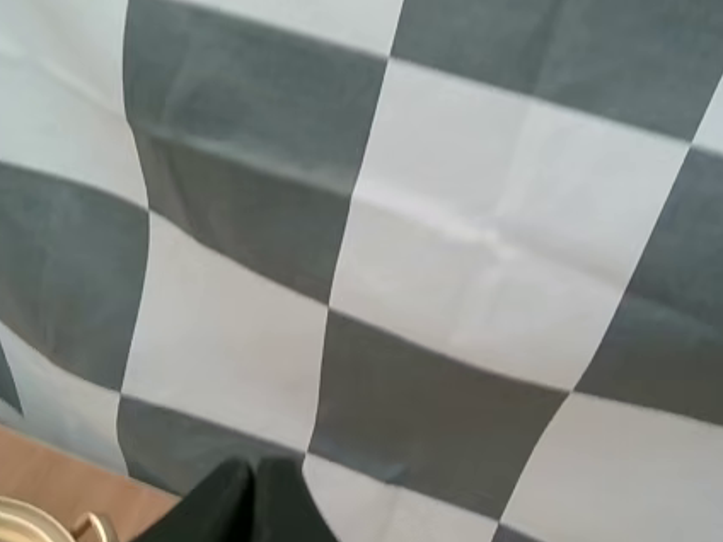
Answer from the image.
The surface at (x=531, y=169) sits 34.9 centimeters from the camera.
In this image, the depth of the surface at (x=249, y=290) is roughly 45.0 centimeters.
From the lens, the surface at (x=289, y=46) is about 37.0 centimeters away.
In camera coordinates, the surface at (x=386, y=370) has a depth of 43.9 centimeters.
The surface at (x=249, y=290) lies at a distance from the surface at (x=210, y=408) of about 12.4 centimeters.
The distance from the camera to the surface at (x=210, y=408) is 51.6 centimeters.
